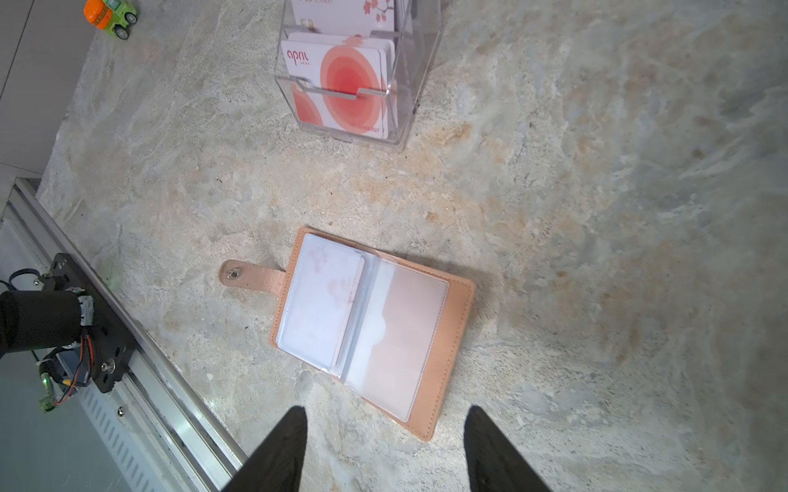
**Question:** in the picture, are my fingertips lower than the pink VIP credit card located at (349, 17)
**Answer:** yes

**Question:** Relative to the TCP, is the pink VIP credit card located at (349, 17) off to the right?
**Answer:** no

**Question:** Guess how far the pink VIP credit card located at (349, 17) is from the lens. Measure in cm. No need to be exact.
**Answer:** 19

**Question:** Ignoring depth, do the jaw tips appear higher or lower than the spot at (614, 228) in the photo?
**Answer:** lower

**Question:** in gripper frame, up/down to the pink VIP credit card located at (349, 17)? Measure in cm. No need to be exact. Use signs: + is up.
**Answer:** +14

